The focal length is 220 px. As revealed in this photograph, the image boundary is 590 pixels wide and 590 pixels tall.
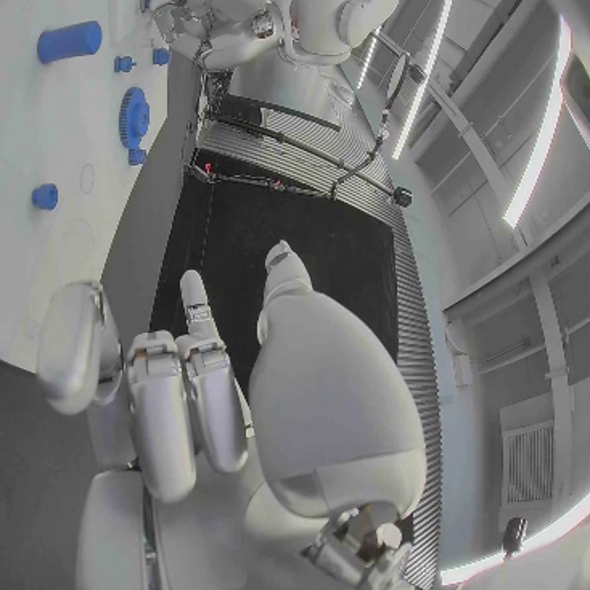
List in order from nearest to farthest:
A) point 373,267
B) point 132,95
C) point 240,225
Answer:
point 132,95, point 240,225, point 373,267

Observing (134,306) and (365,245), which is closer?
(134,306)

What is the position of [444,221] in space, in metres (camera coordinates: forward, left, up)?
(2.531, -2.029, 0.801)

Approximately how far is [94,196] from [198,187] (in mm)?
899

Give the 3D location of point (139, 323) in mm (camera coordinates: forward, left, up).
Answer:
(377, 327, -47)

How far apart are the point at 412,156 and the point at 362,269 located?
260.9cm

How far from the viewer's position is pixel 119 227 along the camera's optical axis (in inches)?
8.95

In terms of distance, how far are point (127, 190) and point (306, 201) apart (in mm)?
1072

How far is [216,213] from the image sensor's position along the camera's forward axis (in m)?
0.949

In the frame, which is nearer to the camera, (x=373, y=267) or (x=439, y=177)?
(x=373, y=267)

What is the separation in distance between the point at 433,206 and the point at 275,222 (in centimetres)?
256.6

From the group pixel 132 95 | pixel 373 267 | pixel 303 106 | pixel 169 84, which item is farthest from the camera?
pixel 373 267

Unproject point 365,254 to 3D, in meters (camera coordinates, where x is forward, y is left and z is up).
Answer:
(1.343, -0.450, 0.204)

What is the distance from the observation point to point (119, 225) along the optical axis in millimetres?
227

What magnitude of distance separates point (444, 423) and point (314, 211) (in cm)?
175.7

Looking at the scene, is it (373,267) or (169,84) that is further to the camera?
(373,267)

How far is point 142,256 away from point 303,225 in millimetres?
906

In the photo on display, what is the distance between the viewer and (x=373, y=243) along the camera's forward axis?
1.413m

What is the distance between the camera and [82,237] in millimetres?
142

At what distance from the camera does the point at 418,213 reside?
231.8 centimetres

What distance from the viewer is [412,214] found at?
87.67 inches

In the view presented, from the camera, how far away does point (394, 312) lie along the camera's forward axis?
4.490 ft

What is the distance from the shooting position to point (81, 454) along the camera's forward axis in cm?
15.1
